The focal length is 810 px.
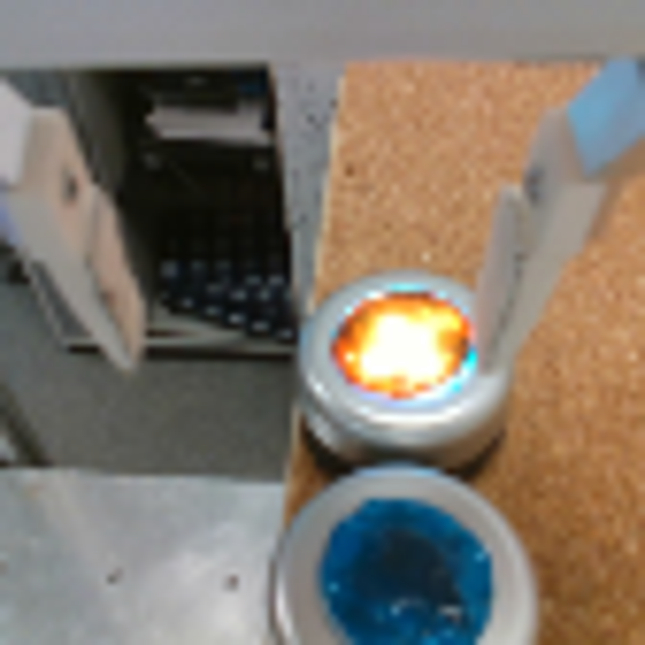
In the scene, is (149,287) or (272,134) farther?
(149,287)

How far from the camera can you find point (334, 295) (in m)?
0.269

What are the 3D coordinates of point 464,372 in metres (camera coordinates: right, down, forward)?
(0.040, 0.015, 0.244)

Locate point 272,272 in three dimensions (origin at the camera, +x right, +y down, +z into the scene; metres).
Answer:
(-0.140, -0.124, 1.946)

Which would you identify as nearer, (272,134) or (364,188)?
(364,188)

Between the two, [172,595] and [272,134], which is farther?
[272,134]

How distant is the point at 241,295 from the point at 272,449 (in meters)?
0.369

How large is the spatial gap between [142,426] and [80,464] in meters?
0.157

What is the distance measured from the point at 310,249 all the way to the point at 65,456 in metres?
0.893

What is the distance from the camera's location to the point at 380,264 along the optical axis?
0.329 m

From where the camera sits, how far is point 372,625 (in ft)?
0.633

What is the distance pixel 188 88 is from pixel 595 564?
1522 millimetres

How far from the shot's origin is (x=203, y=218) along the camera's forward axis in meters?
2.075

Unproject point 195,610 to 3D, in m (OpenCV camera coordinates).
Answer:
(-0.116, 0.248, 0.701)

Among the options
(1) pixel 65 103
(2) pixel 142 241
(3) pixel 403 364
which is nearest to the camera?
(3) pixel 403 364

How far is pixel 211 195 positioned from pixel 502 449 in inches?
57.95

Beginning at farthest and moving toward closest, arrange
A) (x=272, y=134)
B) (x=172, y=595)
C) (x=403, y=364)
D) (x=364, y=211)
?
(x=272, y=134)
(x=172, y=595)
(x=364, y=211)
(x=403, y=364)

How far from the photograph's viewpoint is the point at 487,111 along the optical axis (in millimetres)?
390

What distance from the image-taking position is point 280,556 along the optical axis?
21.0 centimetres

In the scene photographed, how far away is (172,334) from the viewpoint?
1.949 metres

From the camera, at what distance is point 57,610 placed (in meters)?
0.709

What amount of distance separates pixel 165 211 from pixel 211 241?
6.24 inches

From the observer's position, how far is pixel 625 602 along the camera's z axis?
237mm
